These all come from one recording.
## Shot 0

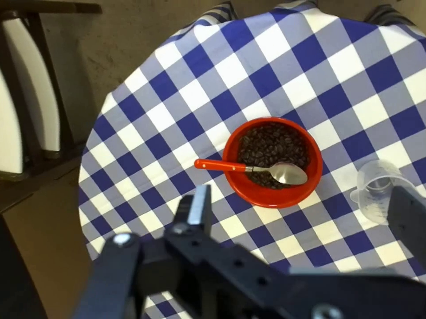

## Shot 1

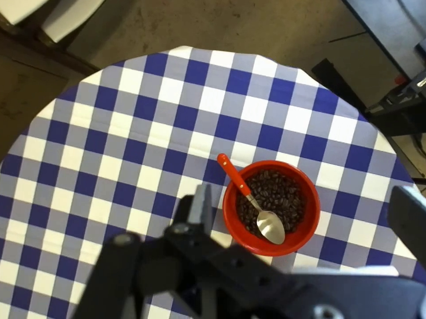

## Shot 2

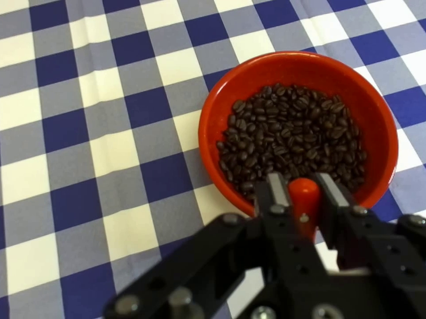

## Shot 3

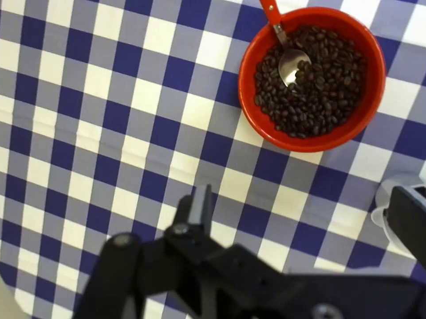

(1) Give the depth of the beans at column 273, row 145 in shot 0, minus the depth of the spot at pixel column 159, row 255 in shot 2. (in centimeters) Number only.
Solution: 26.5
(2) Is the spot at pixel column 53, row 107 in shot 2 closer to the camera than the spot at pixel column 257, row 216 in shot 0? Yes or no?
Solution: Yes.
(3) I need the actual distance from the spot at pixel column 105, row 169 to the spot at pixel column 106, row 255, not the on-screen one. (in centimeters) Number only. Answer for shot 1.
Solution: 58.9
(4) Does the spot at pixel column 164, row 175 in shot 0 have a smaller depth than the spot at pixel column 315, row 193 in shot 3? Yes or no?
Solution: No.
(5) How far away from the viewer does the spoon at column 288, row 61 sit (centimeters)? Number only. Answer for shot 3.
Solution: 40.2
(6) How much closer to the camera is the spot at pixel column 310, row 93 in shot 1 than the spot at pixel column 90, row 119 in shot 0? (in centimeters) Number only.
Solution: 109.7
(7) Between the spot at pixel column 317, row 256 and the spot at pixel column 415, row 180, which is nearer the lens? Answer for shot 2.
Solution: spot at pixel column 317, row 256
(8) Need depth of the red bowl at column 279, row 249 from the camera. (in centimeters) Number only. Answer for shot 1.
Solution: 55.9
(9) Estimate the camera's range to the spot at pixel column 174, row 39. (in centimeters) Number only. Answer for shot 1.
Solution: 148.5
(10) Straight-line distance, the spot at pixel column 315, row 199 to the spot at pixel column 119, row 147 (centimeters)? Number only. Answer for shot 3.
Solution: 30.7
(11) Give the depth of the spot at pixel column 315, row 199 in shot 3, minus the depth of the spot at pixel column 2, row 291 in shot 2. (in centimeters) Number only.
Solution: 15.0
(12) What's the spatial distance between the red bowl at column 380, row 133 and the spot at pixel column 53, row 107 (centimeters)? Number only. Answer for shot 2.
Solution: 33.4
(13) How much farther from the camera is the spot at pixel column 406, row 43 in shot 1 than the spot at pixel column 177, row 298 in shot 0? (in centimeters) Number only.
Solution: 40.5
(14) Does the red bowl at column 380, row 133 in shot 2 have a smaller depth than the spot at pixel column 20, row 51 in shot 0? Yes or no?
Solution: Yes.
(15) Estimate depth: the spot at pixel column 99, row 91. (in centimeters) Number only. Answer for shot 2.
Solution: 37.0
